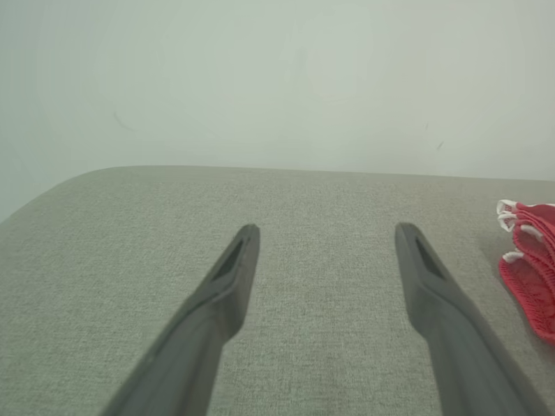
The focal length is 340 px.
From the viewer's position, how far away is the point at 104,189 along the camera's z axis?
43.9 cm

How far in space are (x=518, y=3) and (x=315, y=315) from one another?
0.610 metres

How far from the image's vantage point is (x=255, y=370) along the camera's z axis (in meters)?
0.207

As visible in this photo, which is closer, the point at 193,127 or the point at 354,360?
the point at 354,360

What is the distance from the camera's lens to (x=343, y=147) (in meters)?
0.632

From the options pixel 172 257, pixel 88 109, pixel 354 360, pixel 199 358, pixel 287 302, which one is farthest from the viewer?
pixel 88 109

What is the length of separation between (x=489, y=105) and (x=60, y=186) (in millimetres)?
687

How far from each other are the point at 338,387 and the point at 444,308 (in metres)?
0.147

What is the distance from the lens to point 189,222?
34.7cm

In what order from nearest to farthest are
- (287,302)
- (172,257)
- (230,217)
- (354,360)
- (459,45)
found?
(354,360) < (287,302) < (172,257) < (230,217) < (459,45)

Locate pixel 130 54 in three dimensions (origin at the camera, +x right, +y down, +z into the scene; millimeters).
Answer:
(-238, -251, 595)

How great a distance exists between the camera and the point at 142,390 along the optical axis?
0.194 ft

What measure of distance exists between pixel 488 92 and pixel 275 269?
539 mm

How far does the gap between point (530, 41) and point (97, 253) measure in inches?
27.57

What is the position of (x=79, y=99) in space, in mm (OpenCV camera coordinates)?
(-339, -187, 634)

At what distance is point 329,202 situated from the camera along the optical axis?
37.6 cm

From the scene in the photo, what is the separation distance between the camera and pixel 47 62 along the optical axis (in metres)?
0.610

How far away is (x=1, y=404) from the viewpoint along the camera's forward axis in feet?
0.644

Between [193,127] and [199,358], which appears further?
[193,127]

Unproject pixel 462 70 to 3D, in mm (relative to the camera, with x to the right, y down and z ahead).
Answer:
(319, -239, 556)

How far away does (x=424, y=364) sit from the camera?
0.199 metres

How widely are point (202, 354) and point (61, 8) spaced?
27.11 inches

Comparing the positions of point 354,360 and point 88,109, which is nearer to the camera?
point 354,360
